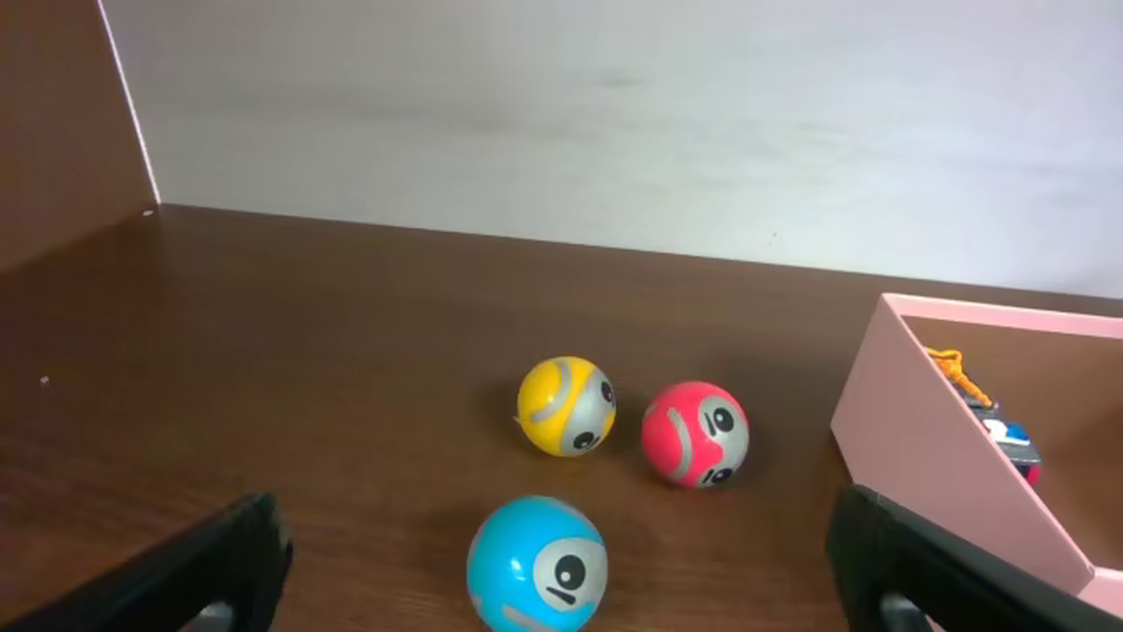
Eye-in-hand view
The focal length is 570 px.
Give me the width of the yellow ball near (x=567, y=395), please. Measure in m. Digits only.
0.056

